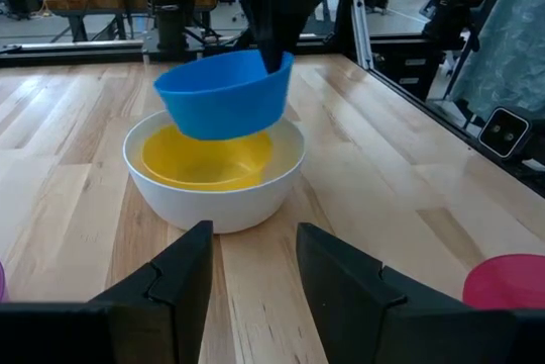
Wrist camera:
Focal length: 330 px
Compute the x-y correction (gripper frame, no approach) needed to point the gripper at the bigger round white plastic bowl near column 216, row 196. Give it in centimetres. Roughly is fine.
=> left by 2 / down by 4
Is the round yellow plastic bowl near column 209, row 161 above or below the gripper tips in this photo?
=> Above
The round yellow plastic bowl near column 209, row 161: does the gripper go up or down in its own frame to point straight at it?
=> down
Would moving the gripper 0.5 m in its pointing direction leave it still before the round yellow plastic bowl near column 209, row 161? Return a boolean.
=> False
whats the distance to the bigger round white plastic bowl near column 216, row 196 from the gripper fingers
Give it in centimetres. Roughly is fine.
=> 13
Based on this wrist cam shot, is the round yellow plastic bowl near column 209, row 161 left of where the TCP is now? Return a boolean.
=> True
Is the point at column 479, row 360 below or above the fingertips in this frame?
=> Below
